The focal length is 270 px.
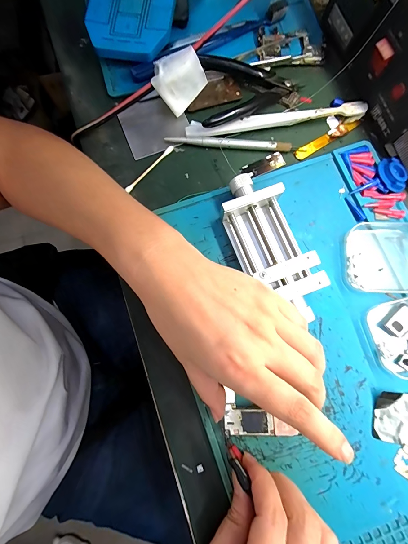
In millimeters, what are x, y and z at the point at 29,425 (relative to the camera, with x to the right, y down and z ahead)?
(-185, 162, 277)

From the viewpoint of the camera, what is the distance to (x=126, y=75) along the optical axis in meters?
0.28

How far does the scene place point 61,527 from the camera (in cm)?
83.1

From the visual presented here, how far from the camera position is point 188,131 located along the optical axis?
26.6cm

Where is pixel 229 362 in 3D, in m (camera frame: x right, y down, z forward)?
(0.015, 0.055, 0.164)

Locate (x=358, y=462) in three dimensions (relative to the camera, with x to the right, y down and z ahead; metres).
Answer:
(0.126, 0.155, 0.223)

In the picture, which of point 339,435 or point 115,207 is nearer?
point 339,435

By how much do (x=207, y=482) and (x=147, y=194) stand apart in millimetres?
258

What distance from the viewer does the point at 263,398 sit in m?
0.16

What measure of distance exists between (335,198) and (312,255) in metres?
0.08

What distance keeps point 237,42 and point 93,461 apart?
0.59 metres

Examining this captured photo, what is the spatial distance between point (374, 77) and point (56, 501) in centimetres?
67.7

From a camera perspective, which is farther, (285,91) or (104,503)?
(104,503)

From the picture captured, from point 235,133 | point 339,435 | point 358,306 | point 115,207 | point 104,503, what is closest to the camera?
point 339,435

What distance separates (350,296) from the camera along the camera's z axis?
0.25 m

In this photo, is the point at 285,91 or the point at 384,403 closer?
the point at 384,403

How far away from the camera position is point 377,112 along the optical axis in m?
0.26

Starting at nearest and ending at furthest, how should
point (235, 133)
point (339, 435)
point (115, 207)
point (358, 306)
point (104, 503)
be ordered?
point (339, 435) < point (115, 207) < point (358, 306) < point (235, 133) < point (104, 503)

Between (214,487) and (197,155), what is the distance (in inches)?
11.79

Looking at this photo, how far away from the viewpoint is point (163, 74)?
0.24 meters

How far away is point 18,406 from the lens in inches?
10.66

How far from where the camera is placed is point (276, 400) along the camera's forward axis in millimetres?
158

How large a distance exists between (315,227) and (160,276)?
16.6cm
